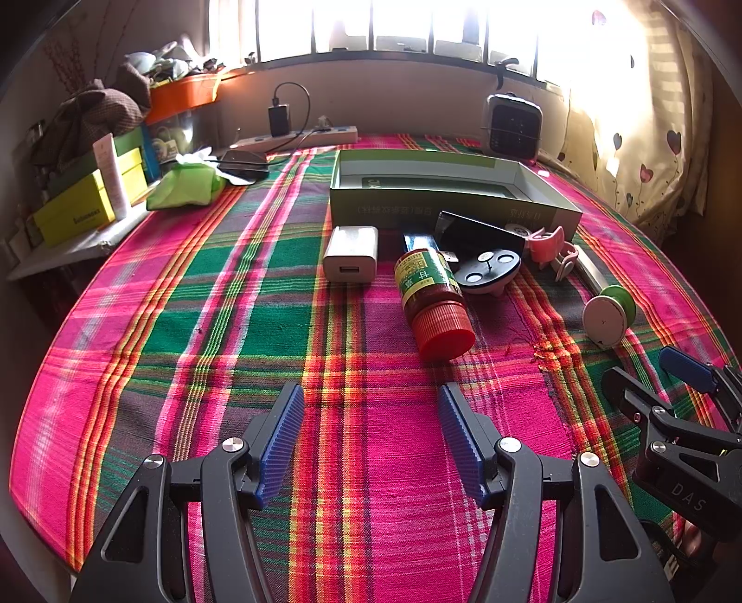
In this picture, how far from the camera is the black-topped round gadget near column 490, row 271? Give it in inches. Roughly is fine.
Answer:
6
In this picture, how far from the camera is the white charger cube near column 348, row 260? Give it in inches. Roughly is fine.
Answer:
7
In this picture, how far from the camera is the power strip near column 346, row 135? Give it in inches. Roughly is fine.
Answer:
18
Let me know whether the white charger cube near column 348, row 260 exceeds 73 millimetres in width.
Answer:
no
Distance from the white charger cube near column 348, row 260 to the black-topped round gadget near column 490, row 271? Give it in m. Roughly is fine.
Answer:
0.09
